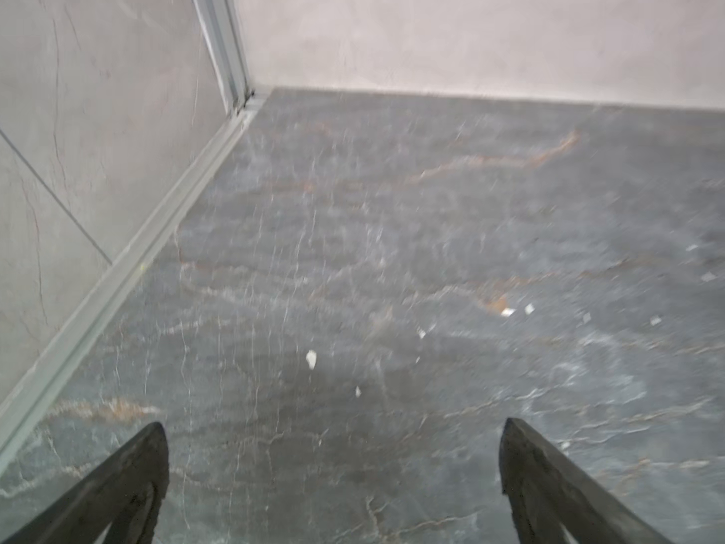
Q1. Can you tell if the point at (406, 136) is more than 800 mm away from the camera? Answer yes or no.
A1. no

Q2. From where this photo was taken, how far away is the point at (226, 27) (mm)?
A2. That's 419 mm.

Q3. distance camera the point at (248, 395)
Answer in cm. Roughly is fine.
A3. The camera is 20 cm from the point at (248, 395).

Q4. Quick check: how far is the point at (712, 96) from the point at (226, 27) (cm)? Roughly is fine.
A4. About 58 cm, straight-line.

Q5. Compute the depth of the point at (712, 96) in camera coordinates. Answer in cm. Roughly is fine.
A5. The depth is 39 cm.

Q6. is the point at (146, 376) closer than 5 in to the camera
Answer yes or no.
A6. no

